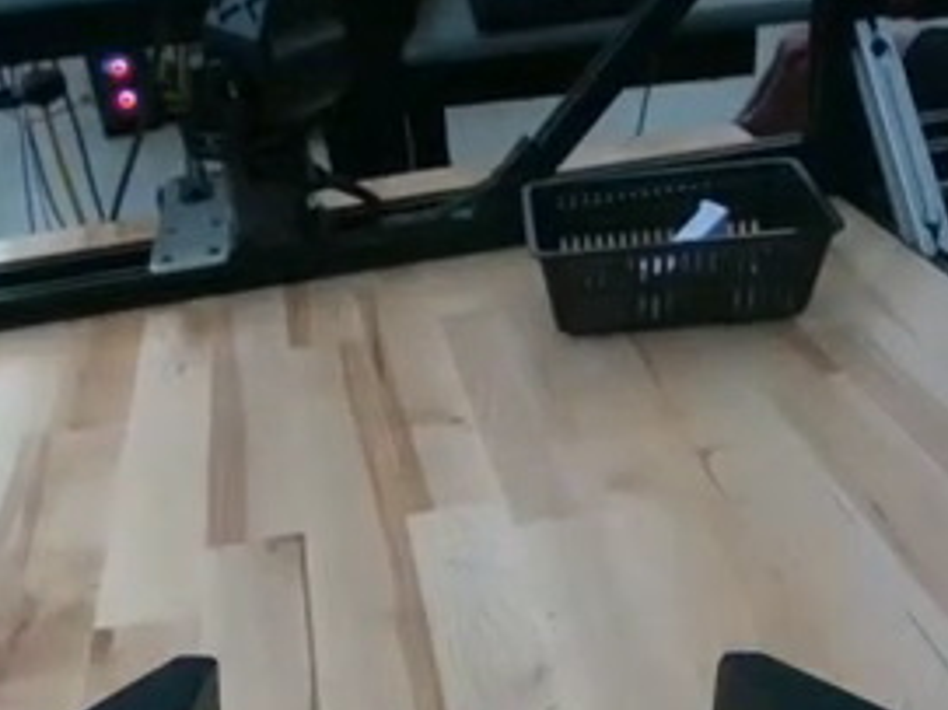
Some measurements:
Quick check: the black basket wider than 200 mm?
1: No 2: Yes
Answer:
1
